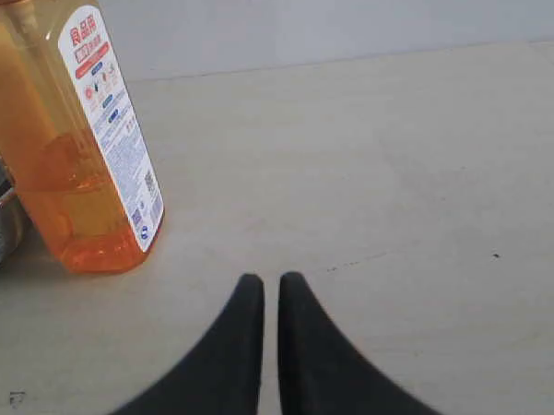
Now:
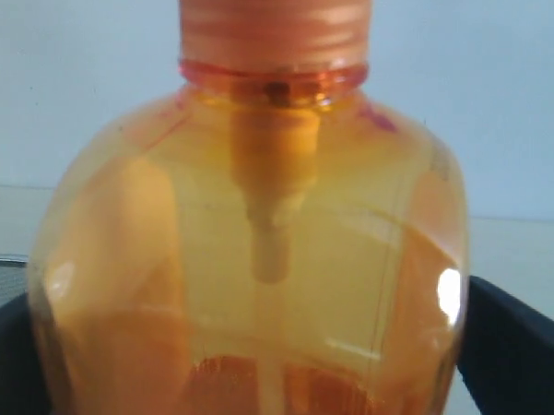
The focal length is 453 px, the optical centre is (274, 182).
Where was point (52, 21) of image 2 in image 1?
out of view
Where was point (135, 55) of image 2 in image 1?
out of view
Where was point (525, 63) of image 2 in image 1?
out of view
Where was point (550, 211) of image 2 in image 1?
[346, 53]
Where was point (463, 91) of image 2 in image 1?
out of view
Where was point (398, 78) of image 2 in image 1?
out of view
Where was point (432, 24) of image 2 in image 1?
out of view
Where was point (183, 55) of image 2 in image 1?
out of view
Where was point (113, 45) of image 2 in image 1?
out of view
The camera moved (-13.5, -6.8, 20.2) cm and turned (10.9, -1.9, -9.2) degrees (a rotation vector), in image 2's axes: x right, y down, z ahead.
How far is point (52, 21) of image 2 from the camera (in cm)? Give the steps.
In image 1: out of view, so can't triangulate
Depth ~ 39.8 cm
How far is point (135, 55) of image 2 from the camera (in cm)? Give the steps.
In image 1: out of view, so can't triangulate
Depth ~ 40.9 cm
